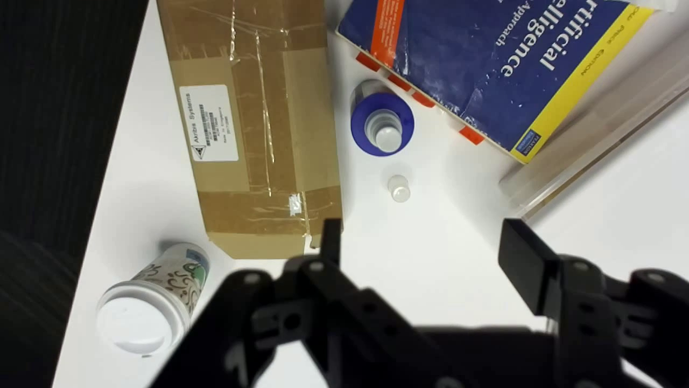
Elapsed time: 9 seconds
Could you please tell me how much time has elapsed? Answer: 9 seconds
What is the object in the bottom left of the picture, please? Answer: A lidded paper cup
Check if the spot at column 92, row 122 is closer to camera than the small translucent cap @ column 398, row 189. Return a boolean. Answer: false
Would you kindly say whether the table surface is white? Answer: Yes, the table surface is white.
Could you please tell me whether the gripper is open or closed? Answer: The gripper is open.
